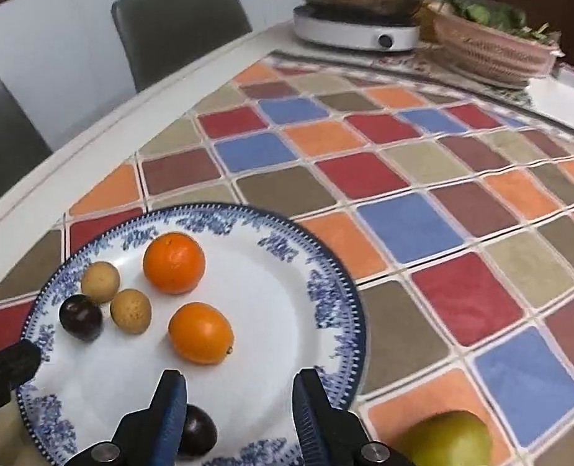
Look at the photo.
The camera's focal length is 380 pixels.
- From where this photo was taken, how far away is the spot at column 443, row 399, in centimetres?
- 18.9 centimetres.
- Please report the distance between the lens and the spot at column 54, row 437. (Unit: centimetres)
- 15.5 centimetres.
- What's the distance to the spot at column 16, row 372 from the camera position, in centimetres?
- 10.8 centimetres.
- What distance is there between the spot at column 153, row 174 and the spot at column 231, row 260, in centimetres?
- 15.0 centimetres.
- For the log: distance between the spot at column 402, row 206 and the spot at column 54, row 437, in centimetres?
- 29.9 centimetres.
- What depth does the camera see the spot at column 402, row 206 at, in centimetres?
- 31.1 centimetres.
